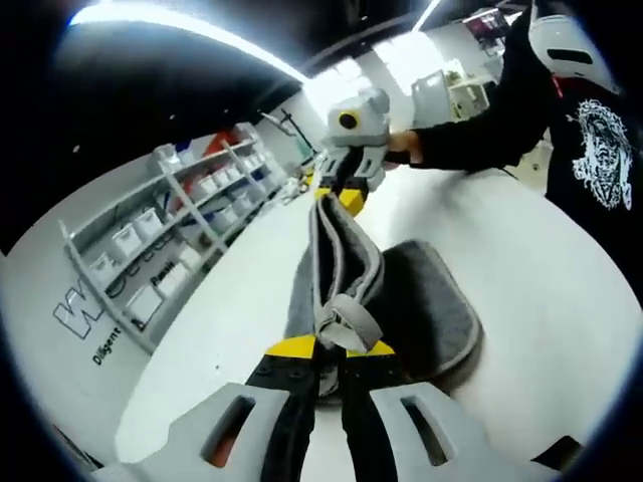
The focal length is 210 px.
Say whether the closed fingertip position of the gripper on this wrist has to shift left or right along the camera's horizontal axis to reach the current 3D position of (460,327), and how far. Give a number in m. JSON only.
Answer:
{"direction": "right", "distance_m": 0.115}

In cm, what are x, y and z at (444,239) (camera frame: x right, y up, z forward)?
(16.6, 0.1, 26.4)

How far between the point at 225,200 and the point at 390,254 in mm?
4023

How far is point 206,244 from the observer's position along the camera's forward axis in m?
2.873

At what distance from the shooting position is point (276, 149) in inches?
215.26

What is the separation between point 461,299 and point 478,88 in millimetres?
5478

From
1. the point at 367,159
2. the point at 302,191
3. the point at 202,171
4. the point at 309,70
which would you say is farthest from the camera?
the point at 309,70

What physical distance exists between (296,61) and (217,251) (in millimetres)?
4327

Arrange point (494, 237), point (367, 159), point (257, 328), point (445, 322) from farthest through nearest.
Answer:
1. point (257, 328)
2. point (367, 159)
3. point (494, 237)
4. point (445, 322)

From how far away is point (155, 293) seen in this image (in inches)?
65.08

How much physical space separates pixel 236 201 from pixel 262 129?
3248 millimetres

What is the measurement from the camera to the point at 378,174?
0.852 ft

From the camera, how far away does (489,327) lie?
0.448 feet

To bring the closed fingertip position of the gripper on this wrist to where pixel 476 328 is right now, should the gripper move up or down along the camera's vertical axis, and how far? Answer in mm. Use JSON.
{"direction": "down", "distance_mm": 22}

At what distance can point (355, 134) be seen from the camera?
269 mm

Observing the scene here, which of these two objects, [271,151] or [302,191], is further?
[271,151]

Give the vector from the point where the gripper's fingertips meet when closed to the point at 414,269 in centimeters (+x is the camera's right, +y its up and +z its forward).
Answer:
(10.2, 1.8, 9.9)

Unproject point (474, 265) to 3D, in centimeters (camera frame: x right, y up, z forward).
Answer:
(17.1, -2.9, 19.9)

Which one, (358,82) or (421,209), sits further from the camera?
(358,82)

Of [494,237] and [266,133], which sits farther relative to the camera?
[266,133]

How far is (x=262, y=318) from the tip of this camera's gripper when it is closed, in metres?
0.288

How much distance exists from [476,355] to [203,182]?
10.433 feet

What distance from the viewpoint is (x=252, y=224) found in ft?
4.557

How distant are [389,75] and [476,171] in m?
5.757

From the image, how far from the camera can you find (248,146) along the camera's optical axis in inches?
163.44

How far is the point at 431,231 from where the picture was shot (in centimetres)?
29.4

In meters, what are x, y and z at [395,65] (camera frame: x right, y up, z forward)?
(1.821, 4.528, 3.920)
